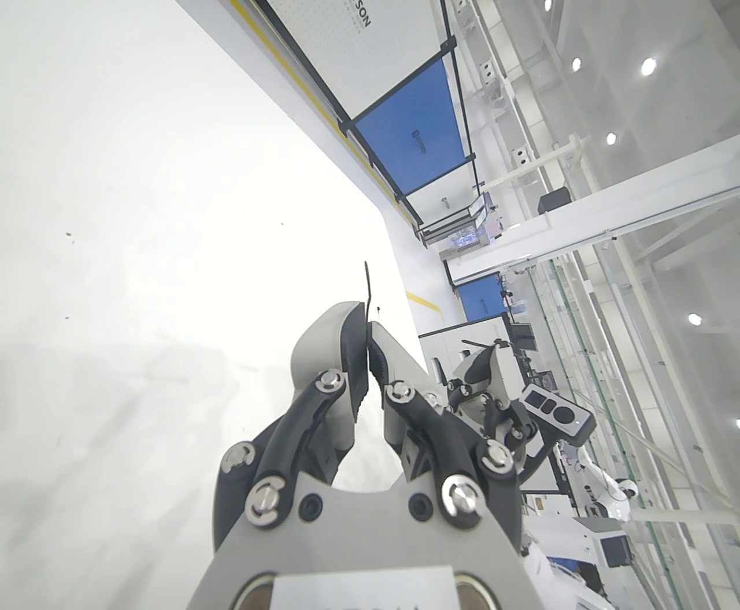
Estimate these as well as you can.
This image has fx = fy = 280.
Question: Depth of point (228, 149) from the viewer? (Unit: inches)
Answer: 11.3 in

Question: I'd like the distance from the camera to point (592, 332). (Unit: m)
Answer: 3.879 m

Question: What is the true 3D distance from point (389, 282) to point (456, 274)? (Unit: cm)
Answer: 348.6 cm

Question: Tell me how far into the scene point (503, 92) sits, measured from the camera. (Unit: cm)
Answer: 346.8 cm

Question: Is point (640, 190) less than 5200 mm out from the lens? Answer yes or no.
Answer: Yes

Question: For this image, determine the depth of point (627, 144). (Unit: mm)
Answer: 2722 mm

